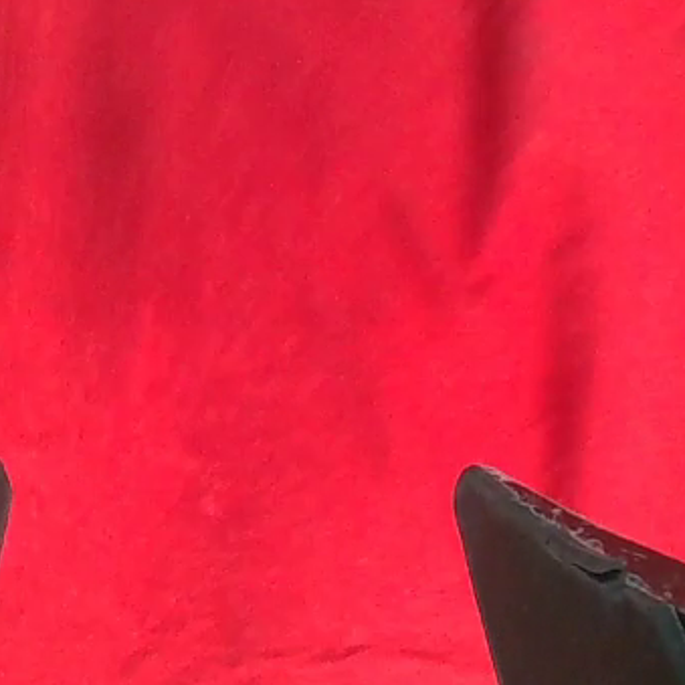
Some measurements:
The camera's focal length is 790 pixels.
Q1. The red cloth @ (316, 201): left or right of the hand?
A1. Right

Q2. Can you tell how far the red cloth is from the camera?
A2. 28.5 cm

